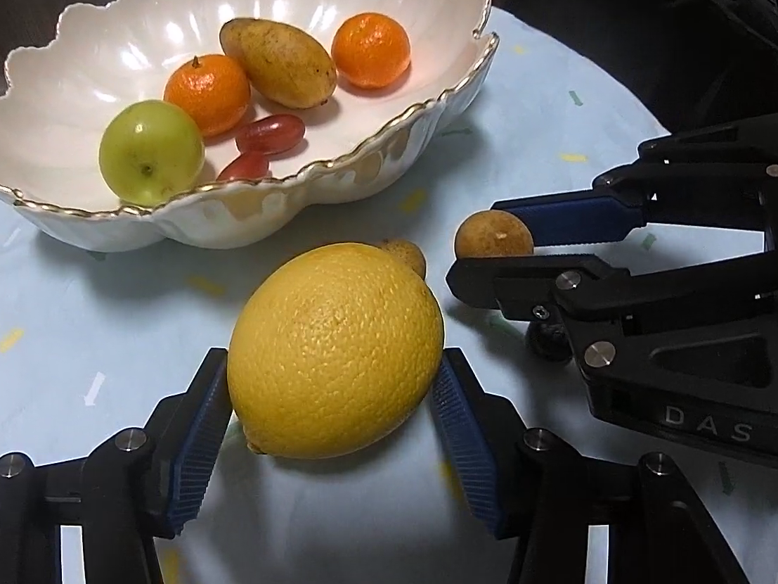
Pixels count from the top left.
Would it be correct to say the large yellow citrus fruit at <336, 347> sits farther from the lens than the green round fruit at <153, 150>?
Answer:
No
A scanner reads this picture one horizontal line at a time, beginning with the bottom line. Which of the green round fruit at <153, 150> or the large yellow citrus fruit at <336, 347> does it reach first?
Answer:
The large yellow citrus fruit
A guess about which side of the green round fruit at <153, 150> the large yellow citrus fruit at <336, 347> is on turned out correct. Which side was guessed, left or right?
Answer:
Right
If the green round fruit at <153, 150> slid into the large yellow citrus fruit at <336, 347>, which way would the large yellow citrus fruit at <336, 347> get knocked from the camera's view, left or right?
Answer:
Right
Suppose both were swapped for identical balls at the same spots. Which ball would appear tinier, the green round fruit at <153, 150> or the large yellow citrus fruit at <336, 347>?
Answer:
The green round fruit
